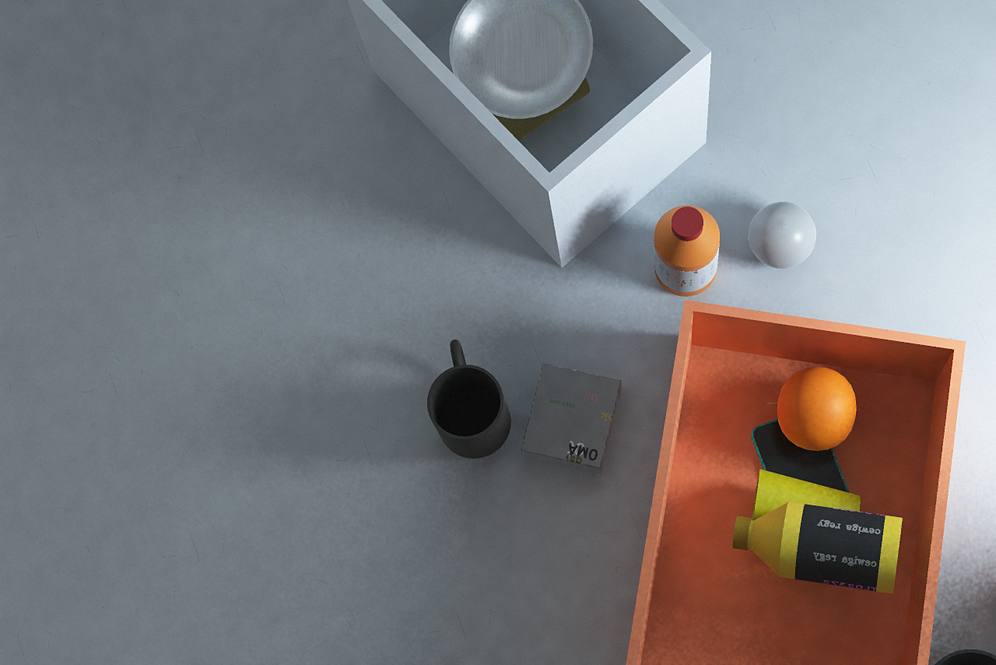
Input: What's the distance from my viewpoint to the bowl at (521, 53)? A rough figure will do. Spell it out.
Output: One hundred seventy-two centimetres.
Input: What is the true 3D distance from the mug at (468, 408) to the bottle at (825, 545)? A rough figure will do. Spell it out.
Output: Thirty-nine centimetres.
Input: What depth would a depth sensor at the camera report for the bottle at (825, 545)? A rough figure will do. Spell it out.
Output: One hundred fifty-eight centimetres.
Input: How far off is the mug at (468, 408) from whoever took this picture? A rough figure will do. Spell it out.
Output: One hundred seventy-eight centimetres.
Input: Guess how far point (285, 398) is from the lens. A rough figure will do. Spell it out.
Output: One hundred eighty centimetres.
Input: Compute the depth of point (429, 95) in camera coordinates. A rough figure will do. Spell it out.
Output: One hundred seventy-three centimetres.
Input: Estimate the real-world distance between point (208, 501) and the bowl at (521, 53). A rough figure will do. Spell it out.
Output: Fifty-four centimetres.
